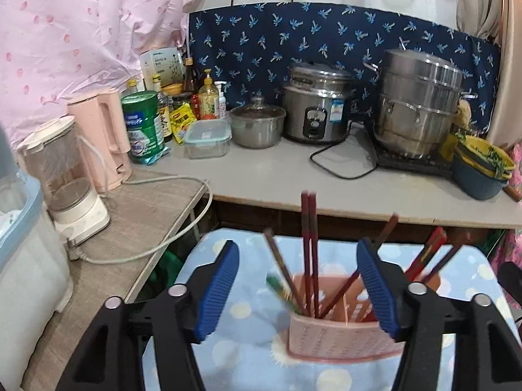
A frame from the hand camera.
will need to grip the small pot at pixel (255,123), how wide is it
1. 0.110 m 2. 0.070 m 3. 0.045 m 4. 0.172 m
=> 4. 0.172 m
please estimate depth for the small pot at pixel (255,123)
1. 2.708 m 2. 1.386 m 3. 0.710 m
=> 3. 0.710 m
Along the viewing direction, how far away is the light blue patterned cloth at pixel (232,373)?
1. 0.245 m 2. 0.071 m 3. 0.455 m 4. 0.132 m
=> 1. 0.245 m
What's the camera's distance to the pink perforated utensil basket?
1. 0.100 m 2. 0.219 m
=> 2. 0.219 m
